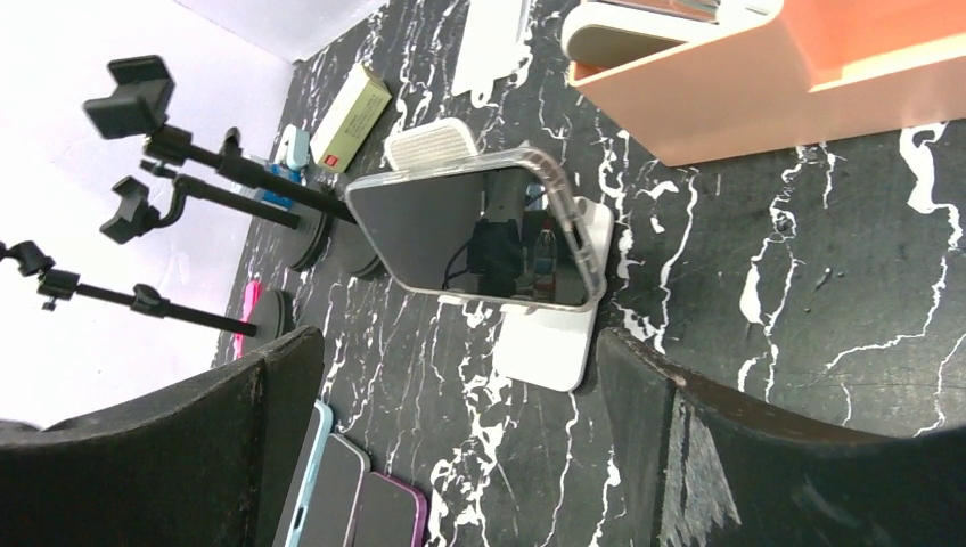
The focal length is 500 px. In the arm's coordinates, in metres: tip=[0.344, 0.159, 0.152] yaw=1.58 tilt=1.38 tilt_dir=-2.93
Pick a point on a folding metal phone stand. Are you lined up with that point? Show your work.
Folding metal phone stand: pixel (125, 114)
Where the gripper would land, going straight down: (671, 395)
Error right in the picture ~ -0.221 m
Error up in the picture ~ 0.178 m
Picture right, in the arm's axes = (cos(yaw), sin(yaw)) = (cos(1.58), sin(1.58)) = (-0.009, 1.000)
Picture up, in the arm's axes = (-sin(yaw), cos(yaw)) = (-1.000, -0.009)
Move = error right * picture right + error up * picture up = -0.221 * (-0.009, 1.000) + 0.178 * (-1.000, -0.009) = (-0.176, -0.223) m
Target = tip + move = (0.344, 0.159) + (-0.176, -0.223) = (0.168, -0.064) m
Distance to move = sqrt((-0.176)**2 + (-0.223)**2) = 0.284 m
Lined up (within 0.02 m)? 0.284 >= 0.02, so no
